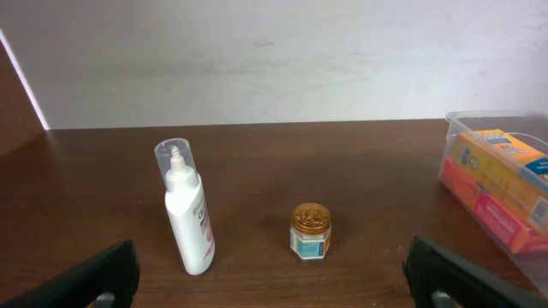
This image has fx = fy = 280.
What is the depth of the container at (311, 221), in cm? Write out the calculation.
Real size: about 5.9 cm
Edge pixels: (310, 203), (310, 258)
Apparent size = 258 - 203 = 55 px
Distance from the camera = focal length * real size / apparent size = 280 * 5.9 / 55 = 30.0 cm
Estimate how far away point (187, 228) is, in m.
0.254
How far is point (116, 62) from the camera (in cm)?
57.5
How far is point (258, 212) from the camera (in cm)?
37.3
